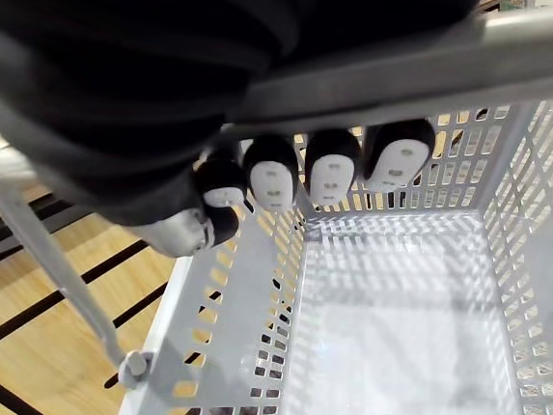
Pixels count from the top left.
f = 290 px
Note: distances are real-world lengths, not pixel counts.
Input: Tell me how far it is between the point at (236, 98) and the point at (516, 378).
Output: 34.2 centimeters
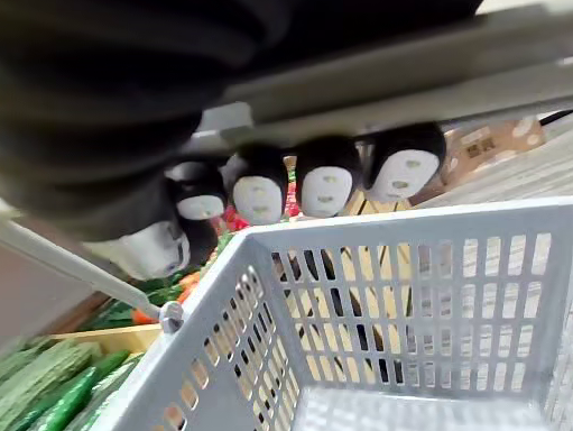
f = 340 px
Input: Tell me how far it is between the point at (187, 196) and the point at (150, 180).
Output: 2.0 centimeters
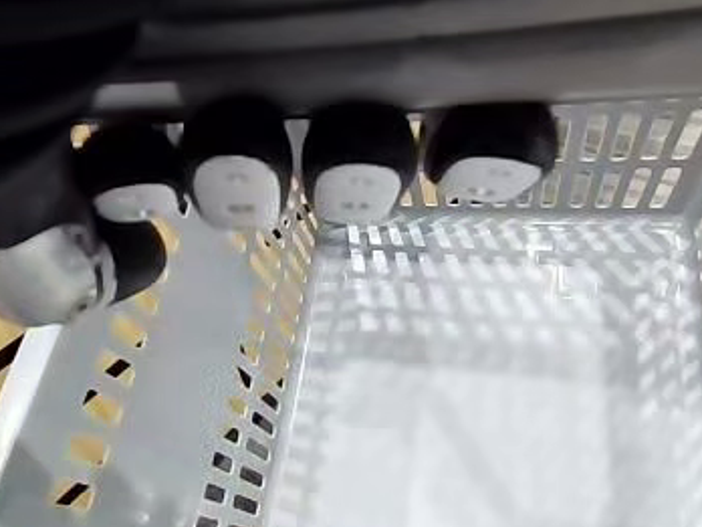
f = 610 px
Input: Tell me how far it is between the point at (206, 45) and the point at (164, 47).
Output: 0.6 centimeters
